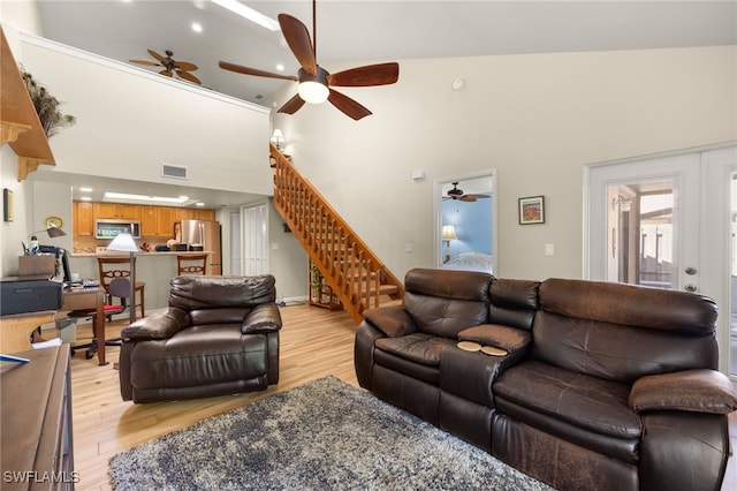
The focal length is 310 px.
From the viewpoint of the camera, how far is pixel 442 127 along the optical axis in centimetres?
412

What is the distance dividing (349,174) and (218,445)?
170 inches

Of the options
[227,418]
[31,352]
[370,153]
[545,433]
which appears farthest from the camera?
[370,153]

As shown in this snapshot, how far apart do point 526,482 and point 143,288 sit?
5046 mm

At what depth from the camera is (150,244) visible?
737 centimetres

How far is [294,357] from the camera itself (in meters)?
3.34

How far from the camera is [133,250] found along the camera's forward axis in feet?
10.2

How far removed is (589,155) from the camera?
3.02 m

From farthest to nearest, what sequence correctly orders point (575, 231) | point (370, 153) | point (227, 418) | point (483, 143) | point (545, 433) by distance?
point (370, 153) > point (483, 143) > point (575, 231) > point (227, 418) > point (545, 433)

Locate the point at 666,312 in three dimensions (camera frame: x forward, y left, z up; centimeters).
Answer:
(177, -169, -38)

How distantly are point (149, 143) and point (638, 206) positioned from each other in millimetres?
5540

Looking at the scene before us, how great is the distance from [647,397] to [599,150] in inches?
94.1

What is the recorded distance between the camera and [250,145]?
5008 mm

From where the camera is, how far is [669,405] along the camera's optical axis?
4.37ft

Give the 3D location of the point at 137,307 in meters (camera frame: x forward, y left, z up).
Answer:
(4.69, 3.46, -0.92)

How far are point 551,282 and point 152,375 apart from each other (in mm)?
2975

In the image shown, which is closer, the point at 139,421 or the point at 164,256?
the point at 139,421

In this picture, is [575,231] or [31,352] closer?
[31,352]

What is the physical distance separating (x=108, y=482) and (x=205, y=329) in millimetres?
1197

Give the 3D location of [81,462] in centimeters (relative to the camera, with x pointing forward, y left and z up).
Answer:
(177, 163, -123)

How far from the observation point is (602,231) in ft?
9.95

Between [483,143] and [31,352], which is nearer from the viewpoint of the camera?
[31,352]

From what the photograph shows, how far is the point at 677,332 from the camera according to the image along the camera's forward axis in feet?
5.73
